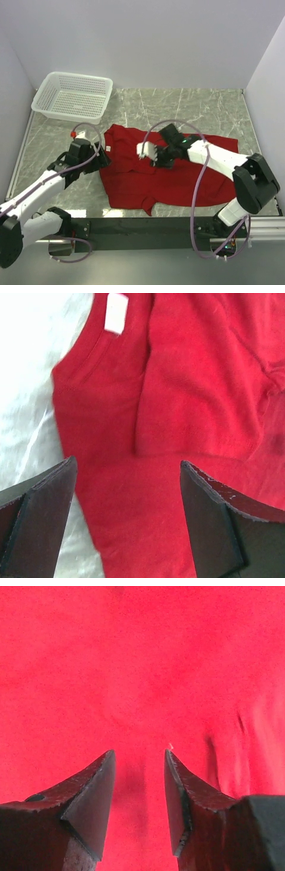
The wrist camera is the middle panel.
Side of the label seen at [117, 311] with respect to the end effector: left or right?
left
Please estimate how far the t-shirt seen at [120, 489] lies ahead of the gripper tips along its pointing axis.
2.6 centimeters
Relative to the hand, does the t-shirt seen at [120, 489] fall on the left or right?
left
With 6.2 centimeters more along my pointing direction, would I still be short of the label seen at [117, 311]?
yes
